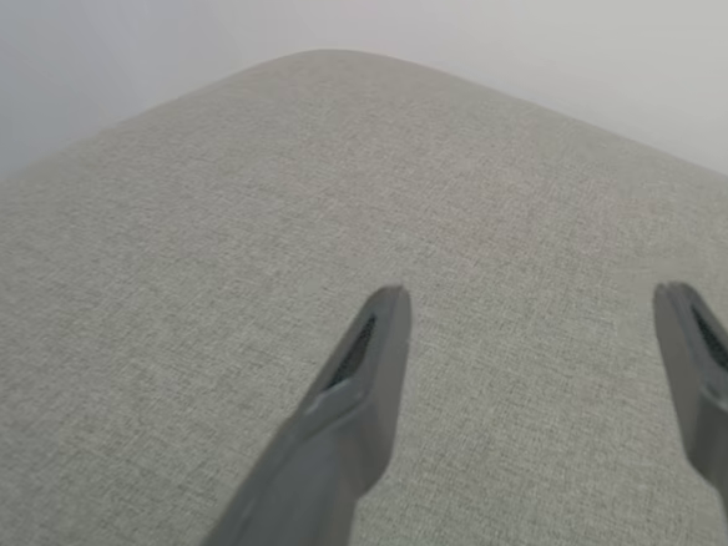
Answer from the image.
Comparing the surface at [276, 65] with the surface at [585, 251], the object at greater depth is the surface at [276, 65].
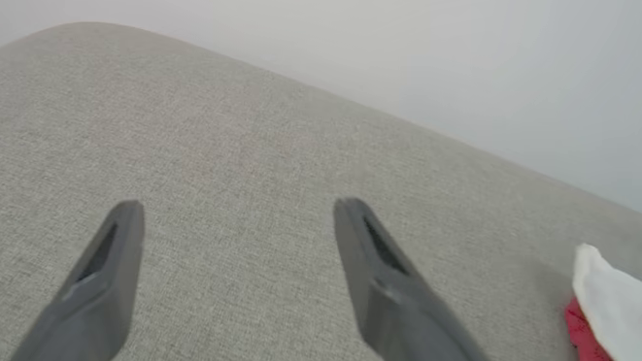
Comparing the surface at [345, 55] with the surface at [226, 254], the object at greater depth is the surface at [345, 55].
